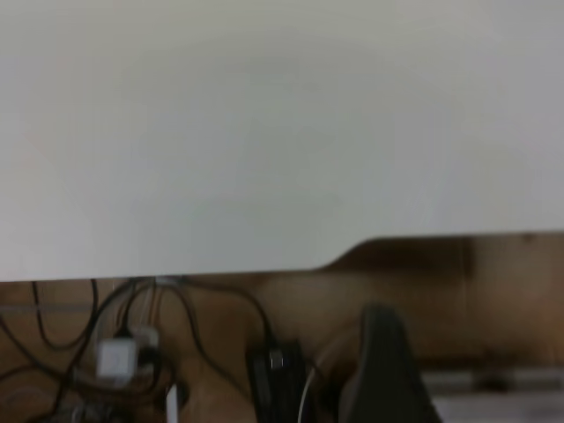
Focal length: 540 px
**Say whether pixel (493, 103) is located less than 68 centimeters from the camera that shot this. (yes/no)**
yes

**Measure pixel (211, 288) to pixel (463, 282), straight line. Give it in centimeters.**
63.1 centimeters

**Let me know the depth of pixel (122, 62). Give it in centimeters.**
47.5 centimeters

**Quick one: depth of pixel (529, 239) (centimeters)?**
137.2 centimeters

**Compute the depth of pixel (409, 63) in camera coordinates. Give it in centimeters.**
48.0 centimeters

